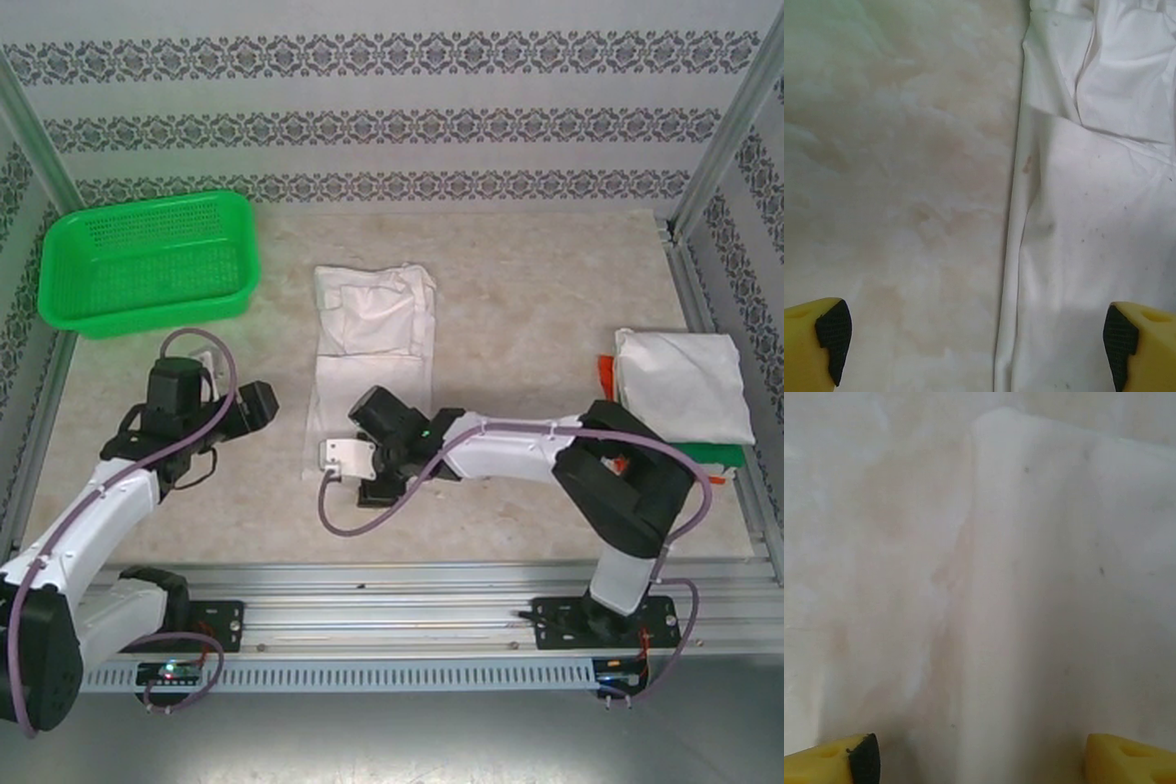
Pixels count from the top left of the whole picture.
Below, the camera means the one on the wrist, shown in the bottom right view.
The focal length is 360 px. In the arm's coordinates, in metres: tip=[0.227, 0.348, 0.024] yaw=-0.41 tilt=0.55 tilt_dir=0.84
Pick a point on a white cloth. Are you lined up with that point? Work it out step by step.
White cloth: pixel (1098, 594)
Spot straight below the gripper: (974, 740)
Offset right in the picture: about 0.041 m
Offset up in the picture: about 0.043 m
Picture right, in the arm's axes = (cos(yaw), sin(yaw)) = (cos(-0.41), sin(-0.41)) = (0.917, -0.399)
Picture up, in the arm's axes = (-sin(yaw), cos(yaw)) = (0.399, 0.917)
Move = offset right * picture right + offset up * picture up = 0.041 * (0.917, -0.399) + 0.043 * (0.399, 0.917) = (0.055, 0.023) m
New position = tip + move = (0.227, 0.348) + (0.055, 0.023) = (0.282, 0.371) m
Distance to move = sqrt(0.055^2 + 0.023^2) = 0.060 m
Lined up (within 0.02 m)? 0.060 >= 0.02, so no
